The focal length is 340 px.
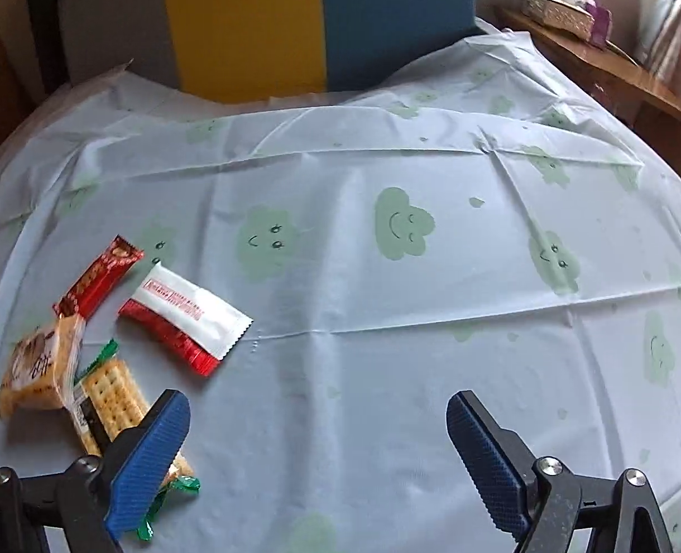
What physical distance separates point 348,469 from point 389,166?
23.0 cm

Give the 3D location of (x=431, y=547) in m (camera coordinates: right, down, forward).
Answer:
(0.048, 0.131, 0.126)

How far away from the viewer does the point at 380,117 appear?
322 millimetres

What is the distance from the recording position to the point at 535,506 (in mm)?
57

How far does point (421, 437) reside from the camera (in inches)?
6.32

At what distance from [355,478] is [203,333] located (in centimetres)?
11.5

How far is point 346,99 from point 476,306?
66.6cm

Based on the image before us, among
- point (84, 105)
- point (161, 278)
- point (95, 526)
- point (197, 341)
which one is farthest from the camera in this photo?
point (84, 105)

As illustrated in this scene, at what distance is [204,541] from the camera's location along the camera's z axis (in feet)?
0.412

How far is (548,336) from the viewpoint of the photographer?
0.191 metres

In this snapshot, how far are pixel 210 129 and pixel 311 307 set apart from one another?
241 mm

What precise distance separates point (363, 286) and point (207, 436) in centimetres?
12.8

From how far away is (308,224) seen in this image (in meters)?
0.244

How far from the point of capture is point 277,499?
0.466 ft

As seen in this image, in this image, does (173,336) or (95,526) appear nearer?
(95,526)

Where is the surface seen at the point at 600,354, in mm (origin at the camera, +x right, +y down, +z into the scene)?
(179, 49, 181)

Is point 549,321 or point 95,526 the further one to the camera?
point 549,321

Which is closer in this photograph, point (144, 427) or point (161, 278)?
point (144, 427)

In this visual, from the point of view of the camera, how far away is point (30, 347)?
0.158 metres

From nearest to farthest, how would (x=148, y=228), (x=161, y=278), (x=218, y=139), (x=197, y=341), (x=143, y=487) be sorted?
1. (x=143, y=487)
2. (x=197, y=341)
3. (x=161, y=278)
4. (x=148, y=228)
5. (x=218, y=139)

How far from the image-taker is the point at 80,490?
0.048 metres

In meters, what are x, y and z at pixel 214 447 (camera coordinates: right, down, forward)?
(-0.066, 0.090, 0.157)

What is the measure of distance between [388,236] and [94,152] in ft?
1.186
